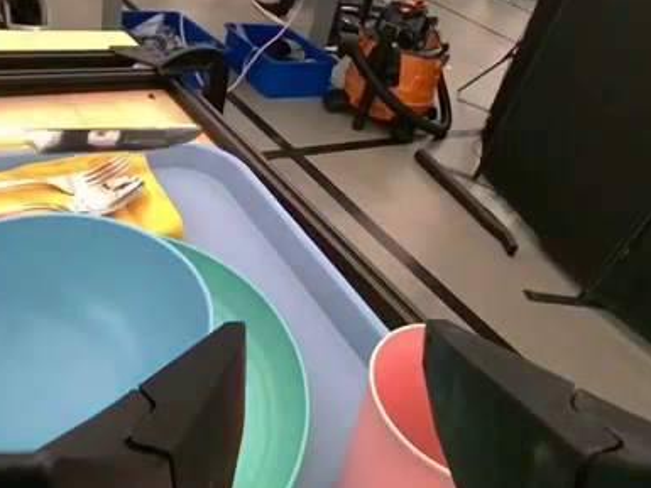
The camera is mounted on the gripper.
camera range to point (x=5, y=56):
22.2 in
direct distance point (x=262, y=225)–point (x=459, y=353):
15.6 in
nearer of point (x=66, y=78) and point (x=262, y=225):
point (x=262, y=225)
